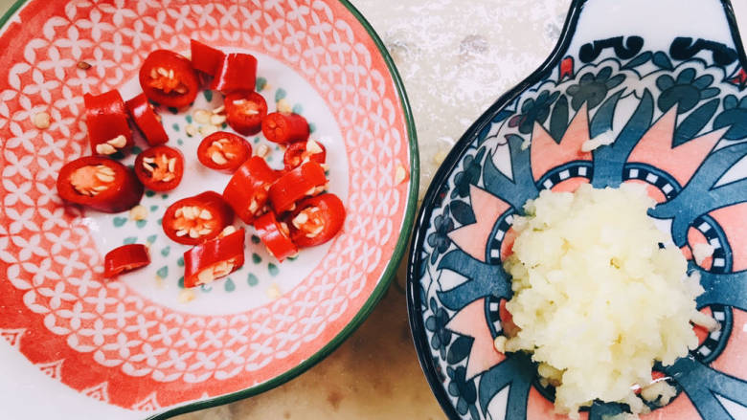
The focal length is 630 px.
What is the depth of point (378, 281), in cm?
12.5
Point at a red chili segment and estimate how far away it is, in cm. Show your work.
Pixel: (99, 184)
Edges: (57, 176), (142, 192)
Apparent span = √((142 - 57)² + (192 - 176)²) = 86 px
Real span ≈ 1.9 cm
Distance from the camera = focal length × real span / apparent span = 630 × 1.9 / 86 = 13.9 cm
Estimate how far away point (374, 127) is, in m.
0.135
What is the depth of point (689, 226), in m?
0.148
